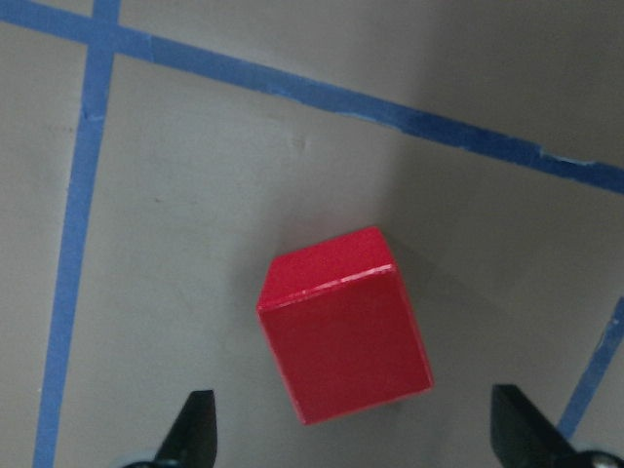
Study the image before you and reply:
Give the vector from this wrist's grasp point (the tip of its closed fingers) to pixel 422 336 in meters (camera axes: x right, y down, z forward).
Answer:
(0.037, -0.012, 0.045)

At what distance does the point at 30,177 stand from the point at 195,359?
10.5 cm

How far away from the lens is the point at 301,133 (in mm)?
181

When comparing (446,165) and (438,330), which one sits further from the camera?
(438,330)

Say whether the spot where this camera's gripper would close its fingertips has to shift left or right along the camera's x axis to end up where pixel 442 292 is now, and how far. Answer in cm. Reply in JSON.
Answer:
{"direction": "right", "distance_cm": 4.4}

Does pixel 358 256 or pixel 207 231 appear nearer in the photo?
pixel 358 256

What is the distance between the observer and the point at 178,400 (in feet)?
0.707

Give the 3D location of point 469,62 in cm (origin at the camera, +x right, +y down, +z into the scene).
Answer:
(5.9, -6.6, 17.3)

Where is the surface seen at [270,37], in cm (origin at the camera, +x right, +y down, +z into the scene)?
(-1.7, -7.5, 17.1)

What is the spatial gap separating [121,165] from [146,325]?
0.072 metres

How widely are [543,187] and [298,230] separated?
0.336 ft

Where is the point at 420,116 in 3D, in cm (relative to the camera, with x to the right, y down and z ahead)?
(4.2, -4.7, 17.8)

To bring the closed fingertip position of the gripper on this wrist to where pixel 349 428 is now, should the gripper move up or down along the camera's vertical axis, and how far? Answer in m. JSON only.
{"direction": "down", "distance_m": 0.036}

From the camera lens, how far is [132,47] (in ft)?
0.567

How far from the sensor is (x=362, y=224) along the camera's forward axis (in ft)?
0.627

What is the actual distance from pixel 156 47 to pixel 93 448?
19.1 cm

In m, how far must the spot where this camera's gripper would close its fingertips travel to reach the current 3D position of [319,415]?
0.012

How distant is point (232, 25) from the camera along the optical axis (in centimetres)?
17.0

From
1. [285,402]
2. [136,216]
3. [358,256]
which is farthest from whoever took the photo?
[285,402]

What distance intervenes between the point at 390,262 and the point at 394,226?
0.044m

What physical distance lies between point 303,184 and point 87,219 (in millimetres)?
93

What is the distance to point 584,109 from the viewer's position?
0.177 meters

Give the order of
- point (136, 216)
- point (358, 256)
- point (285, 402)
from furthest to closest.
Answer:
point (285, 402) → point (136, 216) → point (358, 256)

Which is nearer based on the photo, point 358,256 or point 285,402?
point 358,256

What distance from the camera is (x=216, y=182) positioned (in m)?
0.186

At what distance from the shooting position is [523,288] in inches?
7.79

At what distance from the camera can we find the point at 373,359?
153 mm
